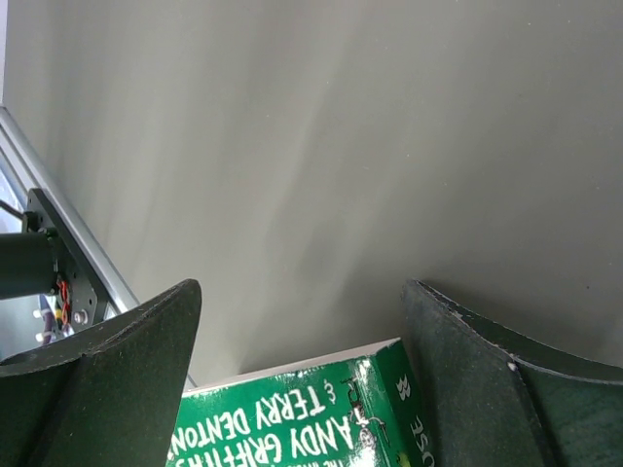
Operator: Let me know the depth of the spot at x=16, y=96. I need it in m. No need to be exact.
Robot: about 0.49 m
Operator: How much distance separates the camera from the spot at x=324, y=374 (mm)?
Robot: about 131 mm
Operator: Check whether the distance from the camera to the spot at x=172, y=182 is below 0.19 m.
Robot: no
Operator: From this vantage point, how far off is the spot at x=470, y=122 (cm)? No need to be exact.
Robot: about 13 cm
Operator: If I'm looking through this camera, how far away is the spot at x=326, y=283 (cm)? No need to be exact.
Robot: about 18 cm
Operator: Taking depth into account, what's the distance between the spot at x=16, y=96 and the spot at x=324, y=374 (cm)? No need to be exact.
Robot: about 57 cm
